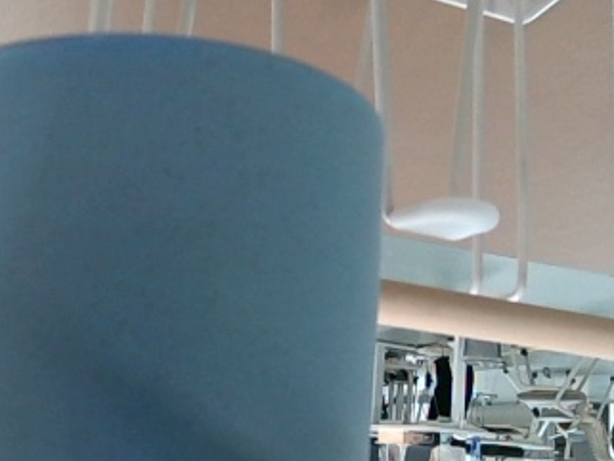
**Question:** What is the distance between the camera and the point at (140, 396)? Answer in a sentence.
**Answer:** The depth of the point at (140, 396) is 77 mm.

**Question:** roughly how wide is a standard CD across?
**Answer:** about 12 cm

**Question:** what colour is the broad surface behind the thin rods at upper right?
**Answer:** It's a tan, slightly peachy colour.

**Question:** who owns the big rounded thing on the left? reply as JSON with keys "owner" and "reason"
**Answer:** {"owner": null, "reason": "can't tell who owns it from a photo"}

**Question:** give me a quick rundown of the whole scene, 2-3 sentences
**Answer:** A large, smooth blue shape with a rounded top fills most of the left side, very close to the camera. Behind it are thin pale rods and a small white rounded piece in front of a tan surface. The lower right opens onto a cluttered room with what look like chairs and other furniture.

